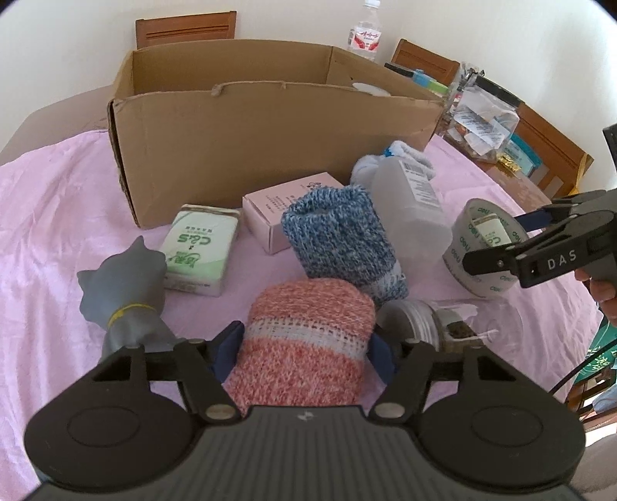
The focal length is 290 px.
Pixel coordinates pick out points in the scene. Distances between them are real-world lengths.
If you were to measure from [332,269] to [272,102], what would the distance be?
4.32 inches

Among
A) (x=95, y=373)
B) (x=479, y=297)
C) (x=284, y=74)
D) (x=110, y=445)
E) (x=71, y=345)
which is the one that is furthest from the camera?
(x=284, y=74)

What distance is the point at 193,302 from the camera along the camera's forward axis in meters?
0.165

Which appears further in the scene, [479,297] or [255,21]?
[255,21]

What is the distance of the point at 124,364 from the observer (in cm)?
7.7

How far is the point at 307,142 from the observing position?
0.200 m

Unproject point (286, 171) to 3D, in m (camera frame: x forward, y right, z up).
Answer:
(0.215, -0.014, 0.067)

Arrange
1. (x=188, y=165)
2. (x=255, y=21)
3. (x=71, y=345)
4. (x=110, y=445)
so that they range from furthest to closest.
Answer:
(x=255, y=21) → (x=188, y=165) → (x=71, y=345) → (x=110, y=445)

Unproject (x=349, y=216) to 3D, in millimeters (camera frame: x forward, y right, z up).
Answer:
(133, 21, 20)

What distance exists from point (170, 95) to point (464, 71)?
2.063ft

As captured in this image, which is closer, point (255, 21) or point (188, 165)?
point (188, 165)

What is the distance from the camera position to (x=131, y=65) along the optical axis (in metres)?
0.221

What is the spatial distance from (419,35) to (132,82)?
4.741ft

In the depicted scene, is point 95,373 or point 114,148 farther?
point 114,148

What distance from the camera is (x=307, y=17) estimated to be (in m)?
0.914

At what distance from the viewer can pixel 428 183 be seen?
0.192 meters

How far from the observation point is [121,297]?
0.388ft

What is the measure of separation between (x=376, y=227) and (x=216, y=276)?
0.304ft

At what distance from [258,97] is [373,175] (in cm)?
11.0

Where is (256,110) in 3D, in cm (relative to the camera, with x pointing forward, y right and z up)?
(16.1, -3.0, 9.2)

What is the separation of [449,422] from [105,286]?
5.99 inches

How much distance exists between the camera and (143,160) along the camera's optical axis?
15.1 centimetres

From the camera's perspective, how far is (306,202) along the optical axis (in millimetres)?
157
